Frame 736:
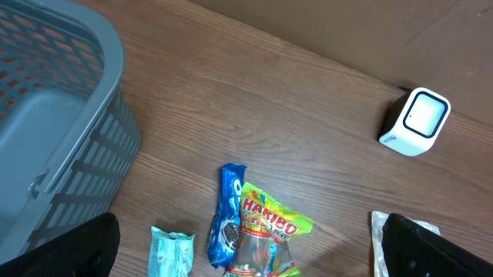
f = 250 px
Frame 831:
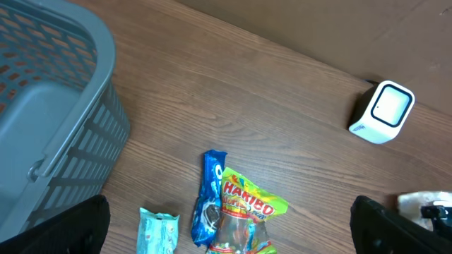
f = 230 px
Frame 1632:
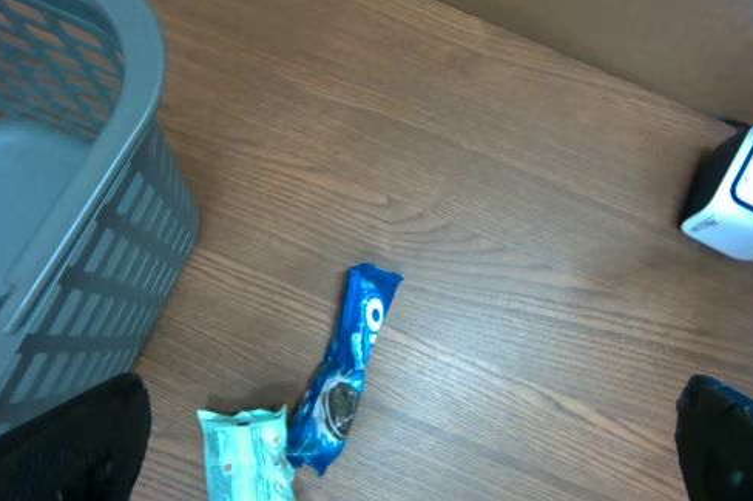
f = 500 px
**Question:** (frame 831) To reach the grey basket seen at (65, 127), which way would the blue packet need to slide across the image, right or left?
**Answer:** left

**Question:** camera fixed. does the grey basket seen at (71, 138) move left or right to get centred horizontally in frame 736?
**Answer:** right

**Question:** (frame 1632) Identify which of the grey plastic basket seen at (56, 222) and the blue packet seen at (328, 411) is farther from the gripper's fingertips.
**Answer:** the blue packet

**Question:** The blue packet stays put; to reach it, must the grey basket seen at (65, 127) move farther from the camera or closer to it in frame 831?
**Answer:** farther

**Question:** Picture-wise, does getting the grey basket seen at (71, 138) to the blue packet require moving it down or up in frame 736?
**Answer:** down

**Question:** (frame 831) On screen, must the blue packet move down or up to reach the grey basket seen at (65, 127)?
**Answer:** up

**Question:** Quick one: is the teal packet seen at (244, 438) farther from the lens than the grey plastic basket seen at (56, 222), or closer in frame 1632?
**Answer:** farther

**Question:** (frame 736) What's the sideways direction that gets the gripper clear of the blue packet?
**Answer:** right

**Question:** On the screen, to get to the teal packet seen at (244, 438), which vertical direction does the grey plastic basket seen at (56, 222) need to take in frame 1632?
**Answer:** down

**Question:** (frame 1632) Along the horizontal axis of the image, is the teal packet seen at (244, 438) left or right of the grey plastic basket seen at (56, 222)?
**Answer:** right

